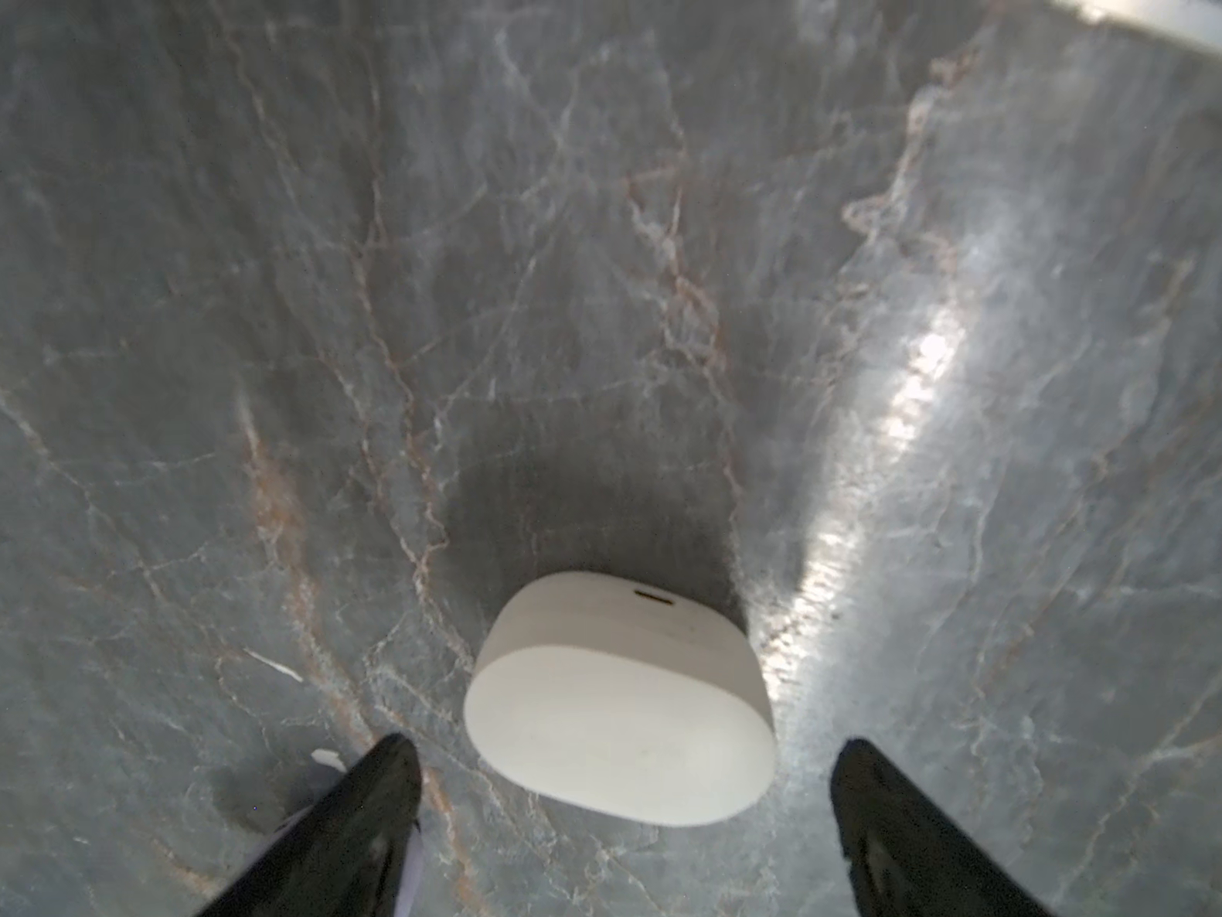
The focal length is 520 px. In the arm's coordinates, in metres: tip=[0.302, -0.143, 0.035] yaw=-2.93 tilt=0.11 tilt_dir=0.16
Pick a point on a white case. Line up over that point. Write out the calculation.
White case: at (617, 706)
Spot straight below the gripper: (623, 755)
Error right in the picture ≈ -0.001 m
Error up in the picture ≈ 0.011 m
Picture right, in the arm's axes = (cos(yaw), sin(yaw)) = (cos(-2.93), sin(-2.93)) = (-0.978, -0.210)
Picture up, in the arm's axes = (-sin(yaw), cos(yaw)) = (0.210, -0.978)
Move = error right × picture right + error up × picture up = -0.001 × (-0.978, -0.210) + 0.011 × (0.210, -0.978) = (0.003, -0.011) m
Target = tip + move = (0.302, -0.143) + (0.003, -0.011) = (0.305, -0.154) m
Distance to move = √(0.003² + (-0.011)²) = 0.011 m
Lined up before the move (within 0.02 m)? 0.011 < 0.02, so yes
